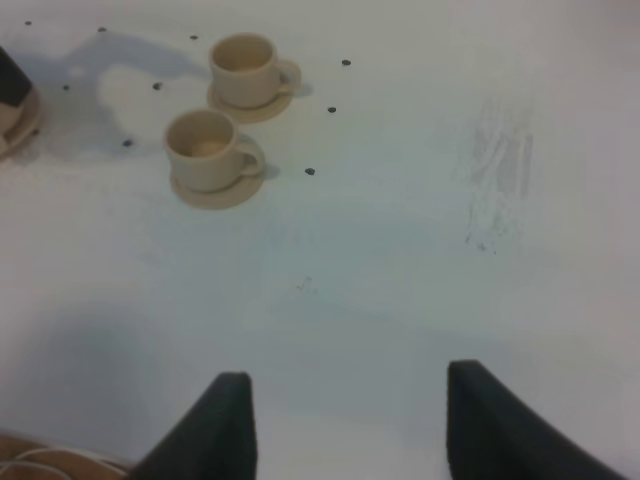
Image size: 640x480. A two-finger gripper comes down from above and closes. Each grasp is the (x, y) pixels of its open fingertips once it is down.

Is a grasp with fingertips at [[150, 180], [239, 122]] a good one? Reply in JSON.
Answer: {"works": true}

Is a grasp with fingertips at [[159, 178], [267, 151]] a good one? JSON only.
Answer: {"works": true}

